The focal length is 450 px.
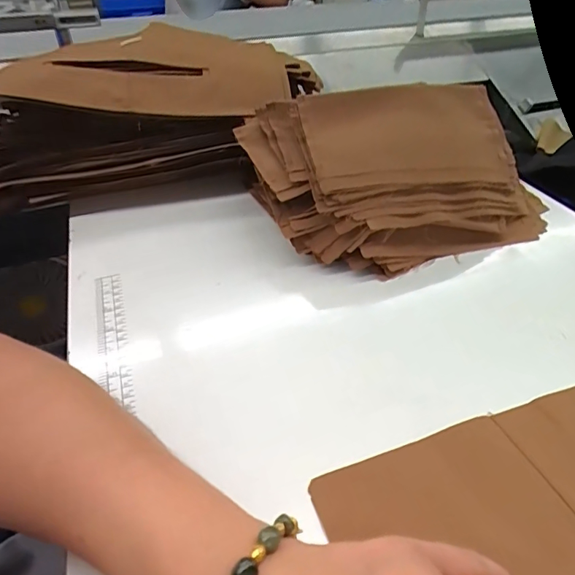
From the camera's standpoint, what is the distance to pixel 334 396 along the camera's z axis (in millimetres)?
442

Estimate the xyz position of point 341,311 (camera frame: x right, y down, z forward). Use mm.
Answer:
(48, 22, 403)

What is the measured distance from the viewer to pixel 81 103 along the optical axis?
48.3 centimetres

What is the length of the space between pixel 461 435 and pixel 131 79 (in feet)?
1.65

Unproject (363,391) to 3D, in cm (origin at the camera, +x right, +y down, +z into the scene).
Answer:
(7.3, 10.1, 44.0)

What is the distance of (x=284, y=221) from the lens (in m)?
0.43

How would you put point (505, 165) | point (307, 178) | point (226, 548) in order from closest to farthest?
1. point (226, 548)
2. point (307, 178)
3. point (505, 165)

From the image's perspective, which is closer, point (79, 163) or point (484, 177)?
point (484, 177)

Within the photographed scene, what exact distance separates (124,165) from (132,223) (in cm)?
7.8

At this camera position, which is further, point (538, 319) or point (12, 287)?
point (12, 287)

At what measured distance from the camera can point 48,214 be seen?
53.9 centimetres

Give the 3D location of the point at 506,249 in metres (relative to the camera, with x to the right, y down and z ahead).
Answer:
(0.219, -0.038, 0.453)

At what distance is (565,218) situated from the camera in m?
0.51

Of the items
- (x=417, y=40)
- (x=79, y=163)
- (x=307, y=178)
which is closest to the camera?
(x=307, y=178)

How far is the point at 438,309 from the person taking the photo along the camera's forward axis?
42.2cm

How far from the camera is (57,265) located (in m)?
0.74

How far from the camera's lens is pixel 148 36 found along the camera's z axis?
0.58m

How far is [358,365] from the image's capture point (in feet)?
1.41

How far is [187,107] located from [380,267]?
0.31m

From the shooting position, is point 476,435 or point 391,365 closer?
point 476,435

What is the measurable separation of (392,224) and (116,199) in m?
0.35

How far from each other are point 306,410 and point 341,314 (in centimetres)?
10.9

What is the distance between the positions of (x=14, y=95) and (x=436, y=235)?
0.44 m
